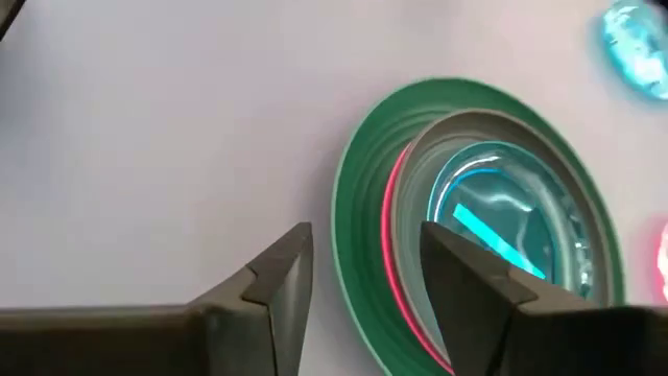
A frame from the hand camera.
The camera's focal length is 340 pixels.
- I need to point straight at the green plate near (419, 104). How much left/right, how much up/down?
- 54 mm right and 25 mm up.
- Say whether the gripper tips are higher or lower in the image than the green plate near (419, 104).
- Lower.
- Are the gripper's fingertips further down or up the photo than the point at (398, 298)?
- Up.
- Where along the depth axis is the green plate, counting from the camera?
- 260 mm.
